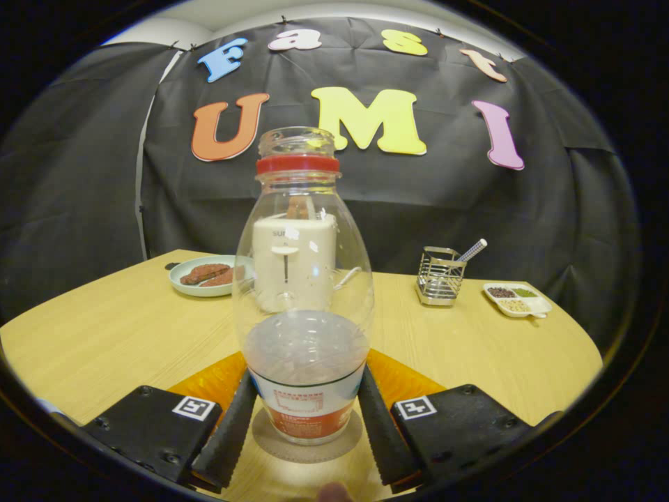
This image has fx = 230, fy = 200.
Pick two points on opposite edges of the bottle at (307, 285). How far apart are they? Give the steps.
True span ~ 6.1 cm
Edges: (233, 285), (372, 285)
Span in pixels = 372 - 233 = 139 px
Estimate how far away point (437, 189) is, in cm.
52.9
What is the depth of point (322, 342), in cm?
8.8
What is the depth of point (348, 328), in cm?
9.2
